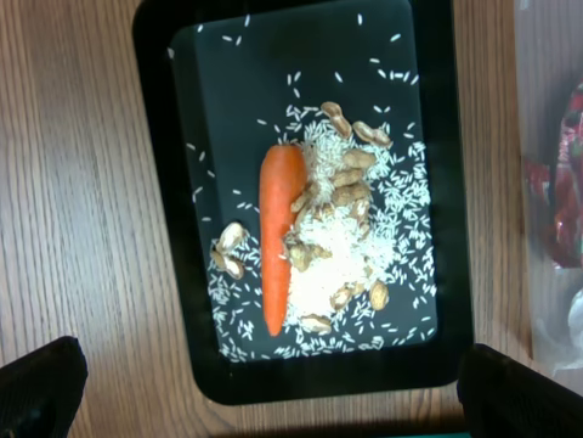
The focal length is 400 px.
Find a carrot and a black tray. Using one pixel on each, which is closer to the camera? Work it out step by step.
Carrot: at (284, 170), depth: about 25.4 cm
Black tray: at (419, 365), depth: about 28.9 cm
Compare the depths: 25.4 < 28.9
Closer to the camera: carrot
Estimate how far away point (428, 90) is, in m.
0.27
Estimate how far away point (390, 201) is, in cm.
27.9
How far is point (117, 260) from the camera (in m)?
0.30
